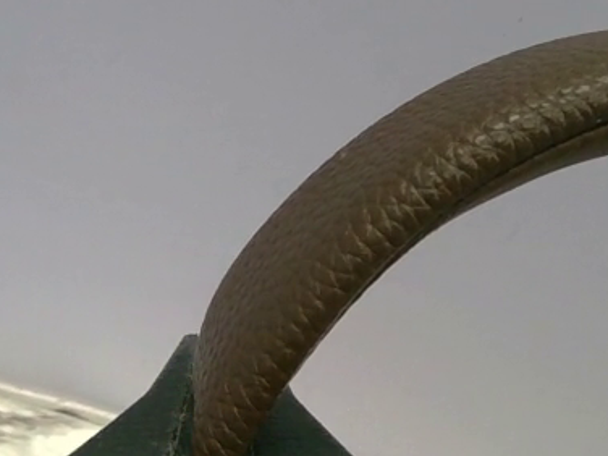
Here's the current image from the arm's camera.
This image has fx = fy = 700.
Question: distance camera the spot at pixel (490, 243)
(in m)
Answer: About 0.546 m

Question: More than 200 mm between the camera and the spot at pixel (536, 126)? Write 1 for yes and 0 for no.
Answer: 0

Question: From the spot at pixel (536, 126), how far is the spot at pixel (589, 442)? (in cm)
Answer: About 66.9 cm

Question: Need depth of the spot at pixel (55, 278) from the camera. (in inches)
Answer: About 23.1 in

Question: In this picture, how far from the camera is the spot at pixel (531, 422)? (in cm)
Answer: About 65.3 cm

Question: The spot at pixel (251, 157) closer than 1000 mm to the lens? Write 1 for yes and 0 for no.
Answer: 1

